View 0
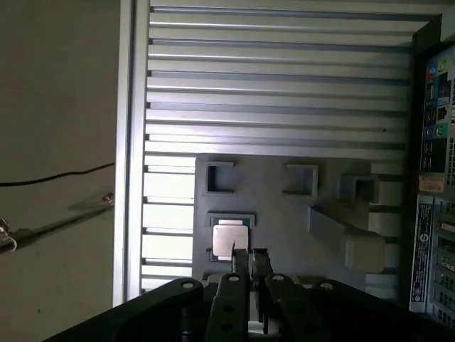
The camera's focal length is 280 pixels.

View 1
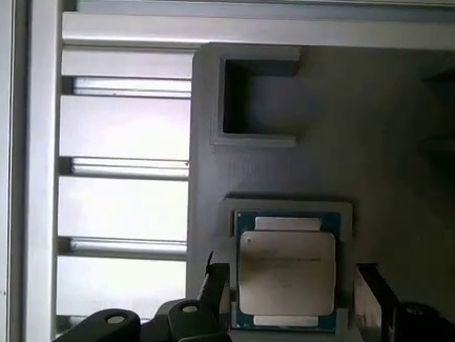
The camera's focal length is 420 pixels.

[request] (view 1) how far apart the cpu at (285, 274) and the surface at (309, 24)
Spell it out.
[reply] Five inches.
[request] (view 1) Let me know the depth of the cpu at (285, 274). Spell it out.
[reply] Seven inches.
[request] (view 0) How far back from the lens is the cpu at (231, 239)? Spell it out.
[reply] Thirteen inches.
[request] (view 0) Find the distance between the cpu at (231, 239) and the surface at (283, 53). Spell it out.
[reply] Nine inches.
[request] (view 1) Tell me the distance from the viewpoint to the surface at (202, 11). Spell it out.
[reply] Eight inches.
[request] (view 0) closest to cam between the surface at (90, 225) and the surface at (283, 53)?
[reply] The surface at (283, 53).
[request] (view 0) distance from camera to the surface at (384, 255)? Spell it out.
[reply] Eight inches.
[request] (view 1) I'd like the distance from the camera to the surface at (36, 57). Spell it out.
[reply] Eight inches.
